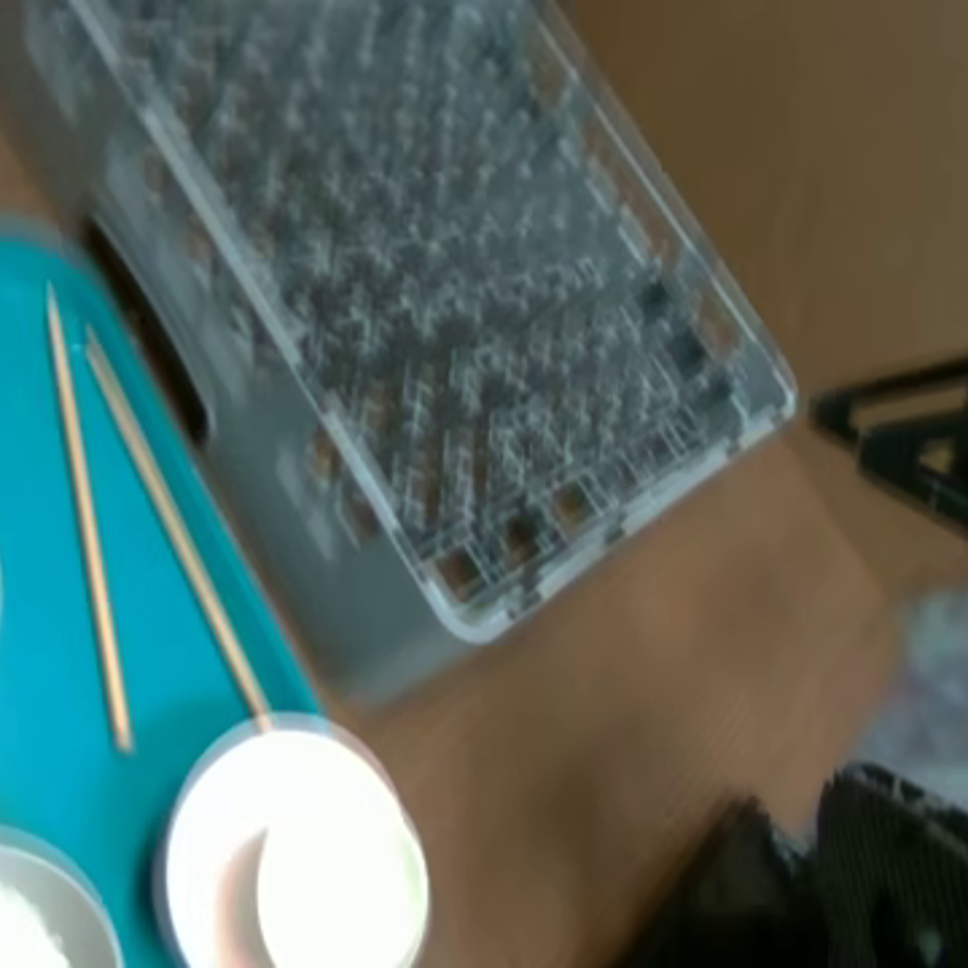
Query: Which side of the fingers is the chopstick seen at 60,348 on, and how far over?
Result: I'd say 18.4 centimetres left.
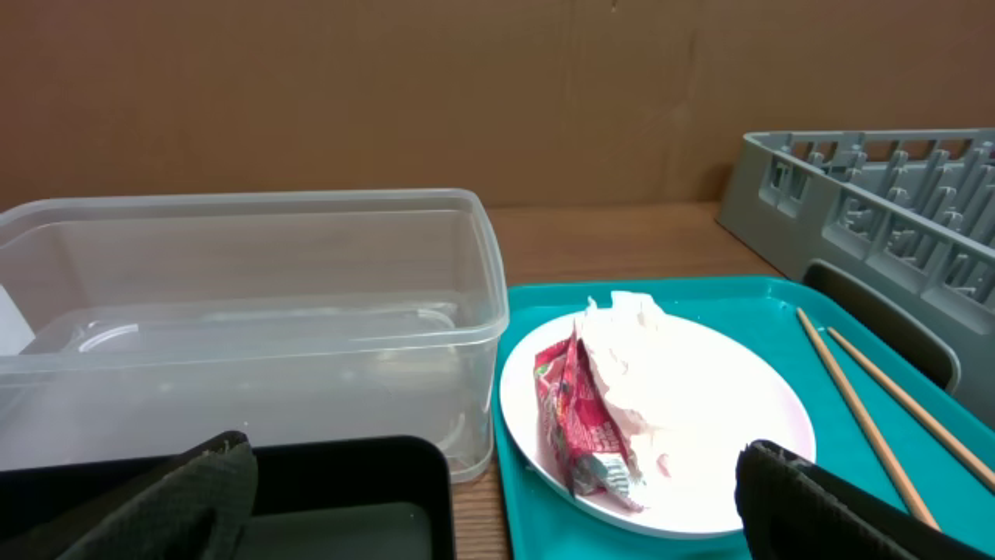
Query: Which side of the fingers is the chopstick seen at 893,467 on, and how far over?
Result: I'd say 22.7 centimetres right.
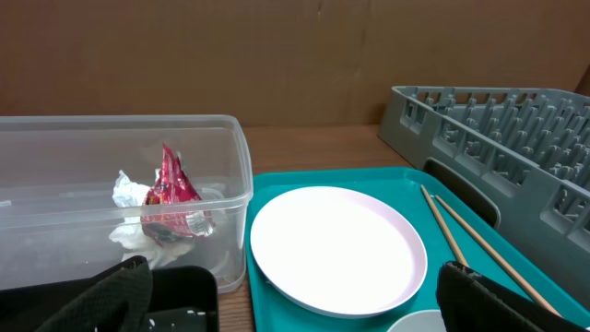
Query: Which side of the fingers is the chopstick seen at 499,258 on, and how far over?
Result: I'd say 23.1 centimetres right.
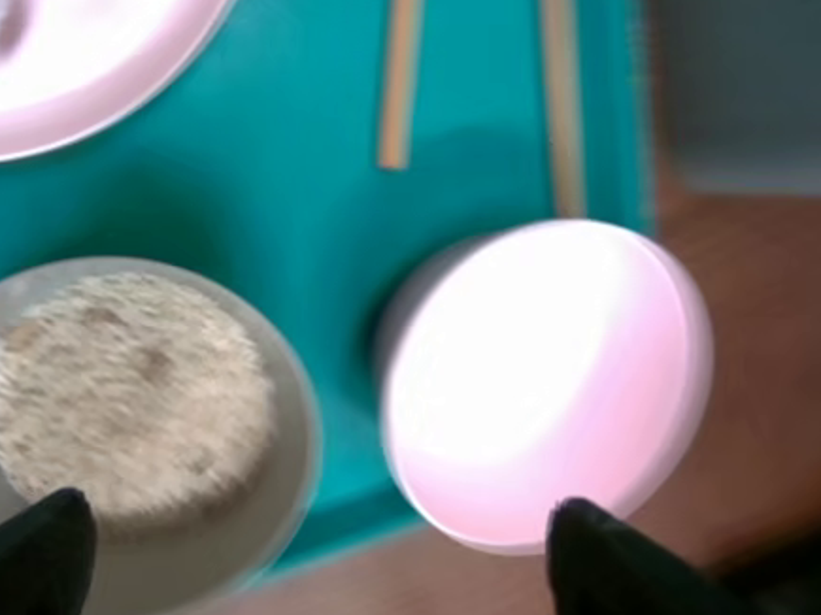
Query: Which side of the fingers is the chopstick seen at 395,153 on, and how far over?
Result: I'd say 2.5 centimetres right.
